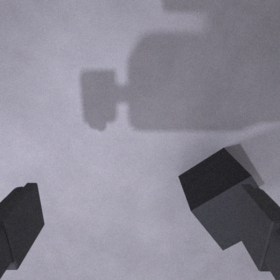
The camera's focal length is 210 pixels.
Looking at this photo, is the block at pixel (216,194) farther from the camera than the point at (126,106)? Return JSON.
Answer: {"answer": false}
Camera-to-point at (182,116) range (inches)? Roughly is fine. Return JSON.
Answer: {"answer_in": 9}
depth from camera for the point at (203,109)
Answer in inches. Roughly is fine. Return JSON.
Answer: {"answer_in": 8}
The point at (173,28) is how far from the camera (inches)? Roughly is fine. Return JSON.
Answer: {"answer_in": 7}
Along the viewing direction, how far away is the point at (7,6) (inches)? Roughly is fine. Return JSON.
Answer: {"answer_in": 7}
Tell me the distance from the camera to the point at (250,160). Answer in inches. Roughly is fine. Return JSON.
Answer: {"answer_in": 9}
